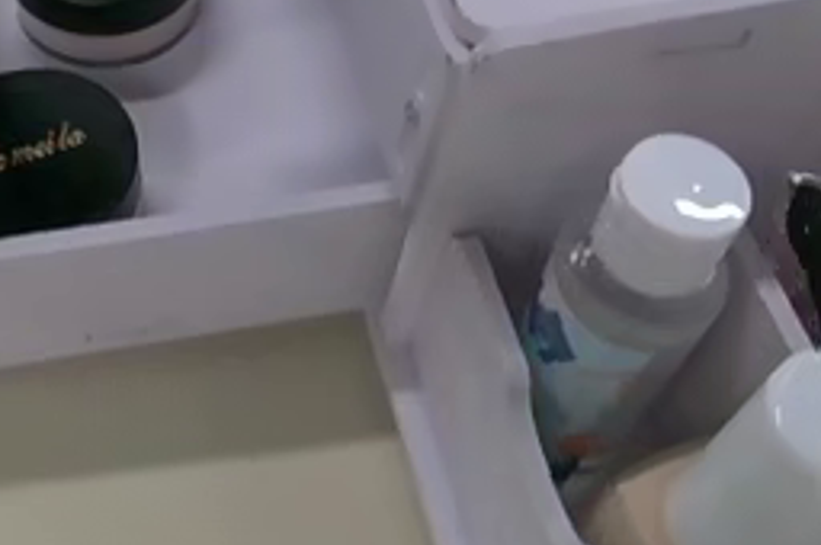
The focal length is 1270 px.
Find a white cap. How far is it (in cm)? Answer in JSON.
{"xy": [675, 213], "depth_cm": 21.1}
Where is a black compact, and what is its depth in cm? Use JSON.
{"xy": [27, 149], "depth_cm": 30.1}
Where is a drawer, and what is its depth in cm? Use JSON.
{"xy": [267, 226], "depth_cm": 27.8}
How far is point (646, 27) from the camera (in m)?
0.228
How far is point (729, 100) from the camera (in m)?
0.250
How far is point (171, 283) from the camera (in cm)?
29.0
